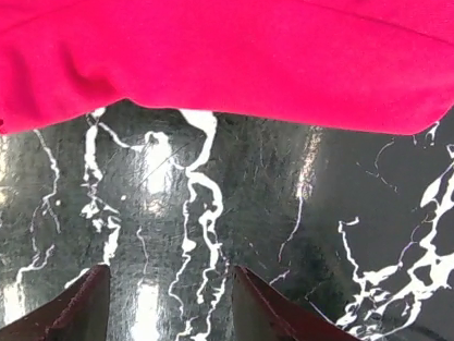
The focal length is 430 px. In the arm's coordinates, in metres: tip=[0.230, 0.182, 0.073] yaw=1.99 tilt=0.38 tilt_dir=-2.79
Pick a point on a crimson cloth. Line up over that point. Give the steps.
Crimson cloth: at (368, 43)
Spot straight below the gripper: (165, 196)
Error right in the image ≈ 0.078 m
Error up in the image ≈ 0.070 m
Image right, in the arm's axes = (cos(yaw), sin(yaw)) = (cos(1.99), sin(1.99)) = (-0.407, 0.913)
Image up, in the arm's axes = (-sin(yaw), cos(yaw)) = (-0.913, -0.407)
Move = error right × image right + error up × image up = 0.078 × (-0.407, 0.913) + 0.070 × (-0.913, -0.407) = (-0.096, 0.043) m
New position = tip + move = (0.230, 0.182) + (-0.096, 0.043) = (0.134, 0.225) m
Distance to move = √((-0.096)² + 0.043²) = 0.105 m
Lined up to begin with (within 0.02 m)? 0.105 ≥ 0.02, so no
